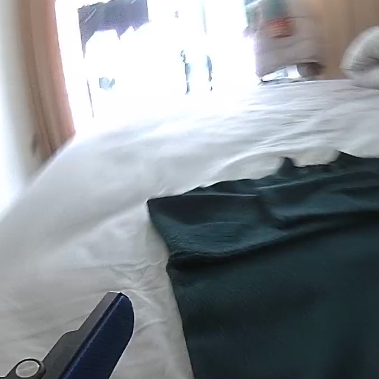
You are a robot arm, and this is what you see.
(1) Is the spot at (x=177, y=261) set back farther from the camera than the spot at (x=218, y=20)? (Y/N)
Solution: N
(2) How far is the spot at (x=369, y=345) from me, looking through this camera? (in millimeters) A rough figure will do.
Solution: Roughly 221 mm
(3) Is the spot at (x=35, y=259) nearer the camera than the spot at (x=26, y=126) is? (Y/N)
Solution: Y
(4) Of the spot at (x=102, y=179) and the spot at (x=30, y=249), which one is farther from the camera?
Solution: The spot at (x=102, y=179)
(5) Find the real distance, not the image one, between the spot at (x=26, y=126) and the spot at (x=30, y=249). (in millimeters) A rough figure will do.
Solution: Roughly 1844 mm
(6) Estimate, in the real 3D scene, the distance from the spot at (x=218, y=20) to the spot at (x=369, y=345). (in millimeters) A rough figure will do.
Solution: Roughly 2753 mm
(7) The spot at (x=35, y=259) and the spot at (x=177, y=261): distance? (in millimeters) A rough figure will do.
Solution: Roughly 222 mm
